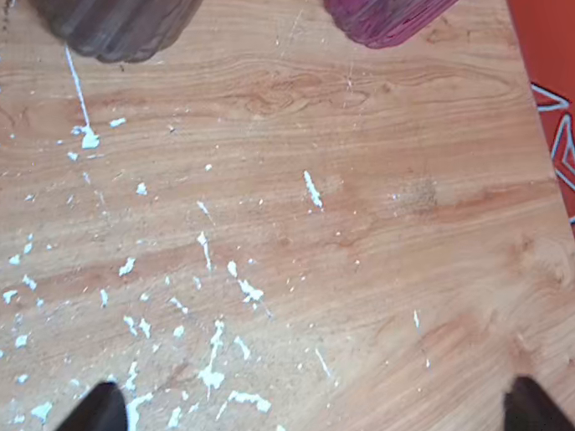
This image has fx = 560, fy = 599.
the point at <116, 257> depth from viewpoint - 35.7 centimeters
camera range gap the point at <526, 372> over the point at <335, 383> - 13.3 centimeters
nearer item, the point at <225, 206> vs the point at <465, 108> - the point at <225, 206>
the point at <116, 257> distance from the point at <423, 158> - 30.2 centimeters
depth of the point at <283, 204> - 43.2 centimeters
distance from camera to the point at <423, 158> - 53.4 centimeters
